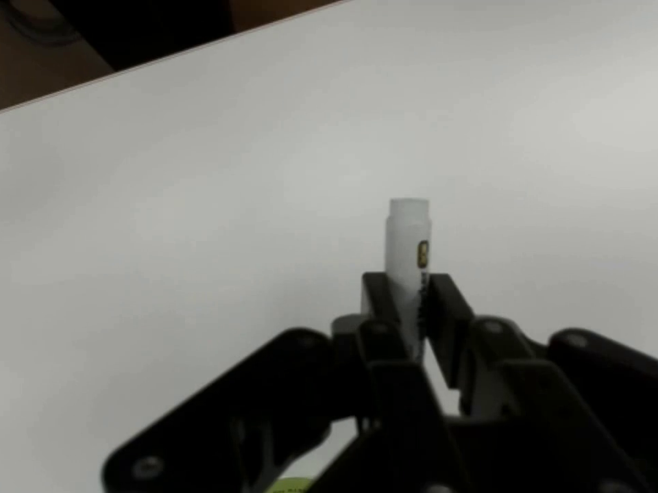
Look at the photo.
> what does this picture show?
a black robot gripper is holding a white, marker-like object over a plain white surface.
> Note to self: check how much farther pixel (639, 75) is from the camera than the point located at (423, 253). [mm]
191 mm
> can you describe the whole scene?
a black gripper reaches in from the bottom of the view, with a white, cylindrical marker-like object between its fingers. below it is a mostly bare white surface, with a dark area past its edge at the top left. a bit of something yellow-green peeks out at the bottom.
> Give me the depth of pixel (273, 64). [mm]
329 mm
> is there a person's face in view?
no, there isn't one.
